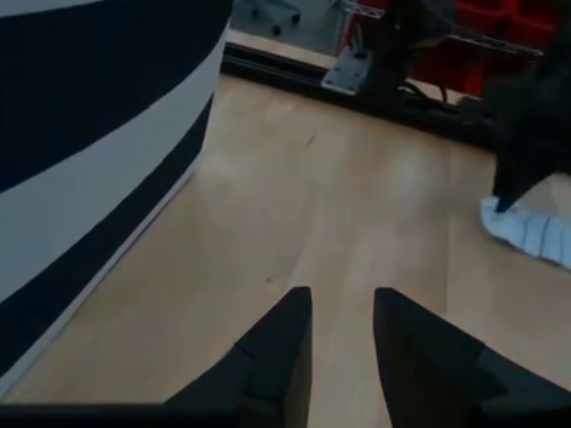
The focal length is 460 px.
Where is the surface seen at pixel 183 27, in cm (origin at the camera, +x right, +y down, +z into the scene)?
(-5.7, -10.4, 26.4)

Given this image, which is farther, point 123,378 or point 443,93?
point 443,93

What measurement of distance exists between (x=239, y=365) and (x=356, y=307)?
300mm

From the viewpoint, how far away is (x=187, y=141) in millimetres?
392

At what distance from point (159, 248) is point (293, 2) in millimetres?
3577

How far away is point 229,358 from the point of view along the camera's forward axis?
71 millimetres

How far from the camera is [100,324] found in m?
0.311

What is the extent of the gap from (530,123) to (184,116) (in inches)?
12.29

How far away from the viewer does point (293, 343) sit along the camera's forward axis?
2.96 inches

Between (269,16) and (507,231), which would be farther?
(269,16)

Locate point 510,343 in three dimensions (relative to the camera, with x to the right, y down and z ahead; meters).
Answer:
(0.176, 0.101, 0.351)

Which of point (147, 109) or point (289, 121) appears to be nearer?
point (147, 109)

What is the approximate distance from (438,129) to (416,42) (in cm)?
11.5

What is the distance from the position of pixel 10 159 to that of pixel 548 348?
14.89 inches

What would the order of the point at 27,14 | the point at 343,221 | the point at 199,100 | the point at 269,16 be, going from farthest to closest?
the point at 269,16
the point at 343,221
the point at 199,100
the point at 27,14

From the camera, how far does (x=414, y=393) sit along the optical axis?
0.077 m

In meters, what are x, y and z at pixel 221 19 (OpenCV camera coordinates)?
(-0.044, -0.135, 0.327)

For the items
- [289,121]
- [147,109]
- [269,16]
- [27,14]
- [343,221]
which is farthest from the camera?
[269,16]

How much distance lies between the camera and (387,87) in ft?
2.023

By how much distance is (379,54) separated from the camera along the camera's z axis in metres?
0.609

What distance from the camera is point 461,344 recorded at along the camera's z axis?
0.242ft

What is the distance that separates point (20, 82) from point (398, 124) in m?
0.527

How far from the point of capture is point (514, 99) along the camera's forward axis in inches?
16.72
